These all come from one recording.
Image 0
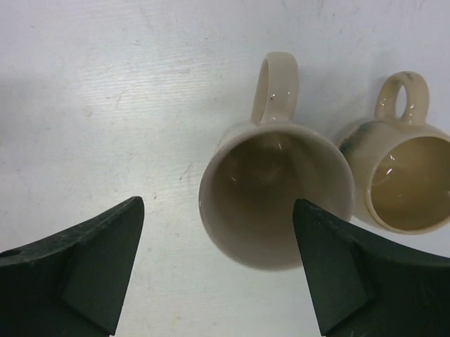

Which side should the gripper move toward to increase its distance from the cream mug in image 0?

left

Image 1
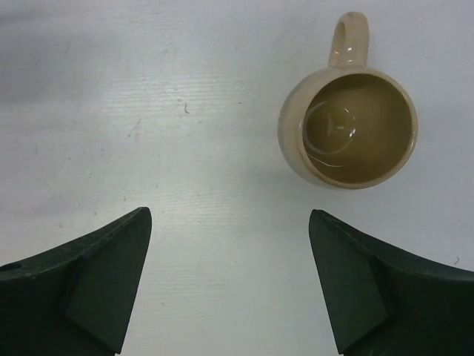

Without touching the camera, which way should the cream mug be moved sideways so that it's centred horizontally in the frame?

left

